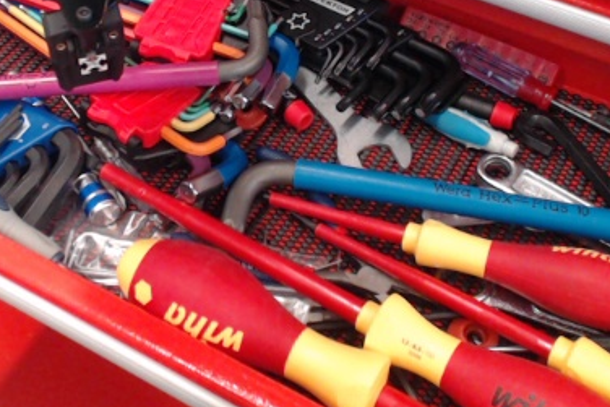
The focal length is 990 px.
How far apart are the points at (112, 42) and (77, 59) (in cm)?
1.5
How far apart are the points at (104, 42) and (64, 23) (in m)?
0.02
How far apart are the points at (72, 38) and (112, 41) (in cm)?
1.6
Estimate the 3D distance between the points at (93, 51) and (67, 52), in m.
0.01
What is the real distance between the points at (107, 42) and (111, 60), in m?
0.03
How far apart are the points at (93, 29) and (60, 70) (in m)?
0.04
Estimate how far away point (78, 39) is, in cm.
36.1
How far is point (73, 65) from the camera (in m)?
0.37
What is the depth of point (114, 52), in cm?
37.4
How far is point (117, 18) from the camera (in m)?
0.36
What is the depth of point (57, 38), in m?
0.36
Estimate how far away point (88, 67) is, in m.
0.36
